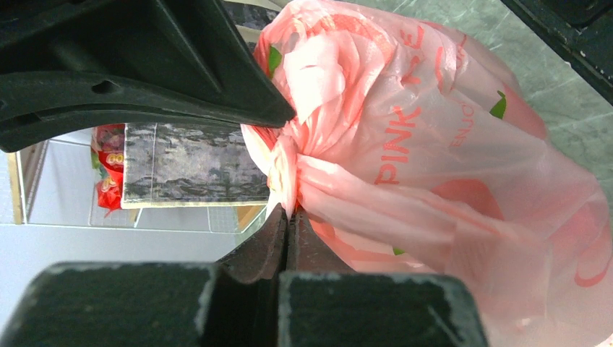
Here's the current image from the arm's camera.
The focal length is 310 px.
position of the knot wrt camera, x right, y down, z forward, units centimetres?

(-1.0, -0.2, 13.9)

